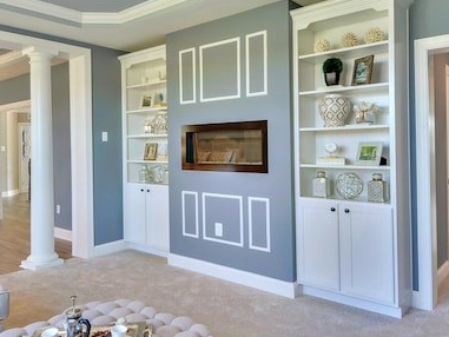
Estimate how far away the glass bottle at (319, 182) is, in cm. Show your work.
Endpoints: (319, 170), (320, 198)
Physical span ≈ 23.3 cm
Span in pixels = sqrt((320 - 319)^2 + (198 - 170)^2) = 28 px
Focal length ≈ 410 px
Depth = focal length * physical span / span in pixels = 410 * 23.3 / 28 = 341.2 cm
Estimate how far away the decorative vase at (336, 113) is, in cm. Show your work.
Endpoints: (317, 109), (351, 109)
Physical span ≈ 28.3 cm
Span in pixels = 351 - 317 = 34 px
Depth = focal length * physical span / span in pixels = 410 * 28.3 / 34 = 341.3 cm
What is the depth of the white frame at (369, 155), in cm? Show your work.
Endpoints: (356, 153), (382, 153)
Physical span ≈ 20.9 cm
Span in pixels = 382 - 356 = 26 px
Depth = focal length * physical span / span in pixels = 410 * 20.9 / 26 = 329.6 cm
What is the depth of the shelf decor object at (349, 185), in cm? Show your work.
Endpoints: (334, 185), (363, 185)
Physical span ≈ 24.1 cm
Span in pixels = 363 - 334 = 29 px
Depth = focal length * physical span / span in pixels = 410 * 24.1 / 29 = 340.7 cm
